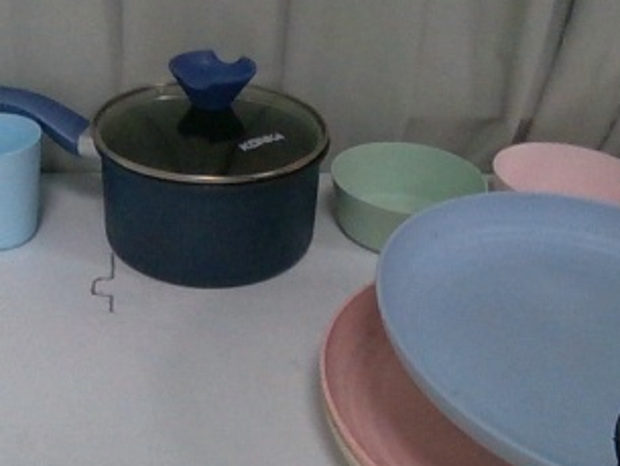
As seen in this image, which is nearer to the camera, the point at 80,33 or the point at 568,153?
the point at 80,33

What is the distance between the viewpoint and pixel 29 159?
56.1 centimetres

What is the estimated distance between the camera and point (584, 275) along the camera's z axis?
0.501 m

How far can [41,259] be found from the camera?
58.0cm

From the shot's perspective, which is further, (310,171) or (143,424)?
(310,171)

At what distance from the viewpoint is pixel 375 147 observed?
27.53 inches

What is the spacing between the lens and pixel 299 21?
0.624 meters

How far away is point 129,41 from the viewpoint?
604 millimetres

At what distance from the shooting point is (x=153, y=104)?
23.44 inches

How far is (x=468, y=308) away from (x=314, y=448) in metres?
0.116

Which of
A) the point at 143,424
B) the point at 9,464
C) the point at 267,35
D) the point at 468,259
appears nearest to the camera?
the point at 9,464

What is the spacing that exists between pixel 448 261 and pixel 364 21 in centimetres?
23.4

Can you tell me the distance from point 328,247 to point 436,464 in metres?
0.234

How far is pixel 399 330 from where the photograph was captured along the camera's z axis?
41.6 cm

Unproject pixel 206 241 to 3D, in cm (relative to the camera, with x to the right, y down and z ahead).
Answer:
(-7.0, 0.5, 54.3)

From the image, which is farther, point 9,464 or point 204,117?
point 204,117

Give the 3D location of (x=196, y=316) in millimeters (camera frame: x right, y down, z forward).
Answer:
(-77, 56, 541)

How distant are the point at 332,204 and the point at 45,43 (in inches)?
10.53

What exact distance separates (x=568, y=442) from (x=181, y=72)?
1.081 feet

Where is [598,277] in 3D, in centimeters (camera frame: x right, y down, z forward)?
(16.6, 2.6, 50.0)

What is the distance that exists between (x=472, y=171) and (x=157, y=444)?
35.4 cm

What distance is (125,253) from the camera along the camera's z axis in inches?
22.82

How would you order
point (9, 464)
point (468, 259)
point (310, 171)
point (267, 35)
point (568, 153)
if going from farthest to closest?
point (568, 153)
point (267, 35)
point (310, 171)
point (468, 259)
point (9, 464)
